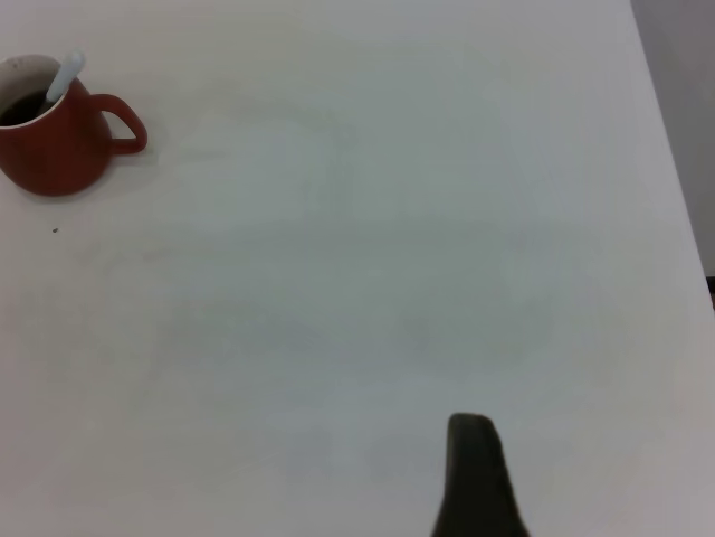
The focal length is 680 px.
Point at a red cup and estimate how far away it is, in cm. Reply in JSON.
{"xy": [56, 144], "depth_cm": 54.0}
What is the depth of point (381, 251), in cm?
55.8
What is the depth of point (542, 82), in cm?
64.5
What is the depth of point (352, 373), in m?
0.506
